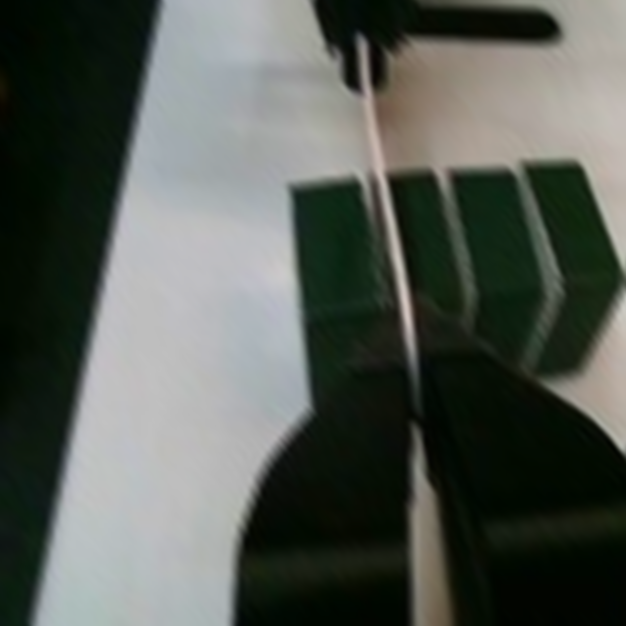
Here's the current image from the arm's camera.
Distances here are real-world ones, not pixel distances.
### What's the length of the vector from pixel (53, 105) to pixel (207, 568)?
164 millimeters

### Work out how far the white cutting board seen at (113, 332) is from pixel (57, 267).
32 millimeters

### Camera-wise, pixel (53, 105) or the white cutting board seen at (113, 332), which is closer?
the white cutting board seen at (113, 332)

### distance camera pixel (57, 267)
244 millimeters

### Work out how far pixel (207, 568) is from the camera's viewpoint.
195 millimeters

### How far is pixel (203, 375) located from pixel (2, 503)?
61 millimeters

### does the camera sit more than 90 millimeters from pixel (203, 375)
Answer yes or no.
yes

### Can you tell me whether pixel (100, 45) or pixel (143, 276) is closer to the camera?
pixel (143, 276)

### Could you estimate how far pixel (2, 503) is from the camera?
208 millimeters

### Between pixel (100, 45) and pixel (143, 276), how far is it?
105 millimeters

